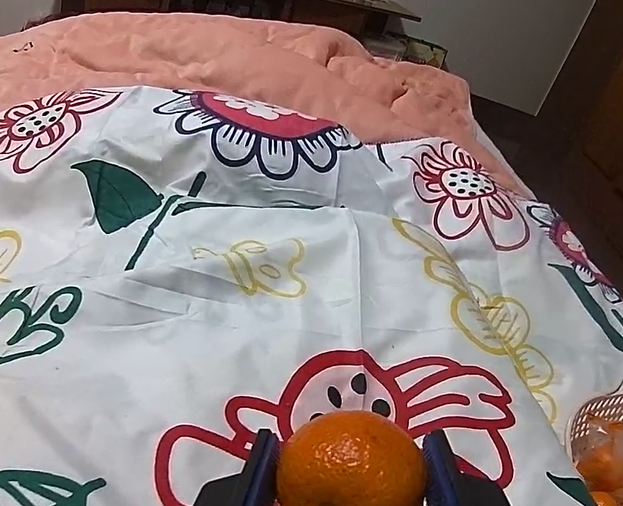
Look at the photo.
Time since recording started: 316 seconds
Question: 400 millimetres: is the pink quilt @ <206, 62> farther than that from the camera?
Answer: Yes

Question: How far is pixel <390, 46> from where the picture was taken (mm)?
Answer: Around 2453 millimetres

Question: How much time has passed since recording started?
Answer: 316 seconds

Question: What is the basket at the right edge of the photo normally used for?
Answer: Holding or carrying items

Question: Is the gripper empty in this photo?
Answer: No, the gripper is holding a round orange fruit.

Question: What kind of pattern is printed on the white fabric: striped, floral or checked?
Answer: Floral

